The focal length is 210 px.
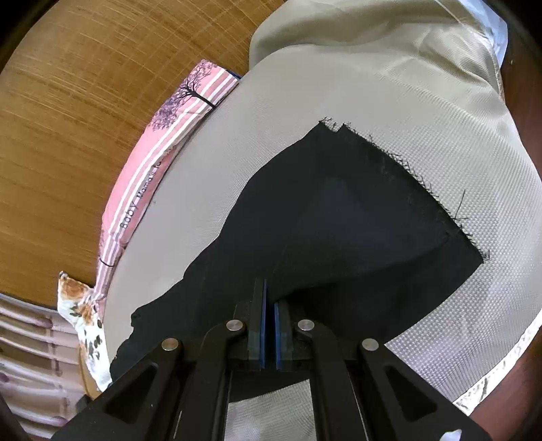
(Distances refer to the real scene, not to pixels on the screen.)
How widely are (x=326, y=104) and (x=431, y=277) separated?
22.9 centimetres

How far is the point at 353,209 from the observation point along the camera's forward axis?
0.166 meters

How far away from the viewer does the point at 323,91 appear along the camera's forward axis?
0.777ft

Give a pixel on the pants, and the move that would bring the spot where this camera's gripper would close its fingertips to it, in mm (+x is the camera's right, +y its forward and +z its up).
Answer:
(339,221), offset (57, 38, 44)

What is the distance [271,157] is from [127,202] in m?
0.417

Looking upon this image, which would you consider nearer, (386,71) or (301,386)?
(301,386)

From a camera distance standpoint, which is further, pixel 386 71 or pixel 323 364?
pixel 386 71

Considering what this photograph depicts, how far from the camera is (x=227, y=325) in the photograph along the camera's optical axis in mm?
81

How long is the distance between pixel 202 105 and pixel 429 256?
0.478m

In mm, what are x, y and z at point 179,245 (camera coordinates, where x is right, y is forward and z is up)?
(-155, 336, -25)

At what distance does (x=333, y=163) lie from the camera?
194mm

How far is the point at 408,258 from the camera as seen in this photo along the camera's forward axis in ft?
0.431

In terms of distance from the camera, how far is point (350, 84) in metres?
0.213

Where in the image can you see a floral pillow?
(81, 305)

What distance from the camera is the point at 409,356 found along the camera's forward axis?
111 millimetres

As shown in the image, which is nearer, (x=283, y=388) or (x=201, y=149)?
(x=283, y=388)

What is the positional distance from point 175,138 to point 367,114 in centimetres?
39.9

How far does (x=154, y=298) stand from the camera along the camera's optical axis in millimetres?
352

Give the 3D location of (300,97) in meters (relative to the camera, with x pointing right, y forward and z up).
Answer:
(0.045, 0.261, 0.196)
